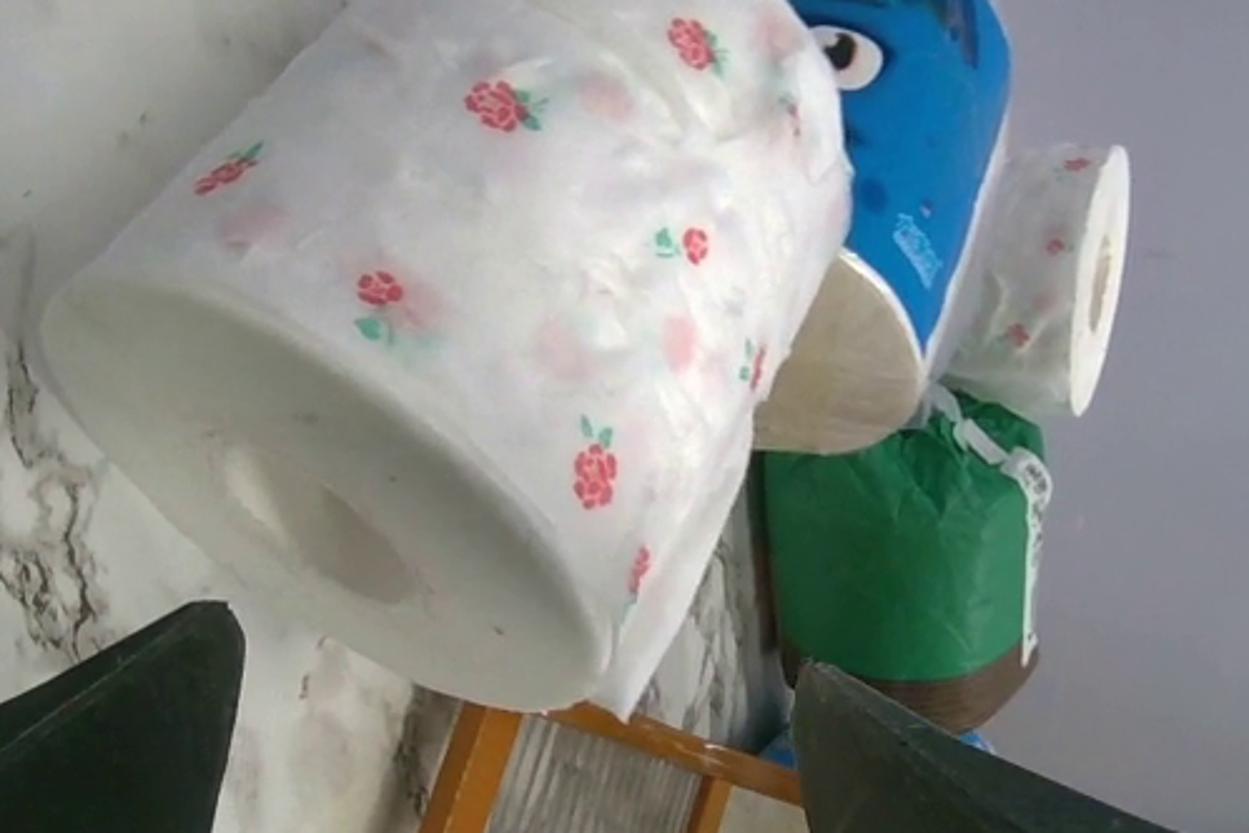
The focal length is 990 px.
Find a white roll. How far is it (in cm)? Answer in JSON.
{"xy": [442, 334], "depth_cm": 12.8}
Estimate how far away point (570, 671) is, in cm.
16.6
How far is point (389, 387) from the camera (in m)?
0.124
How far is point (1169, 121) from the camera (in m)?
0.453
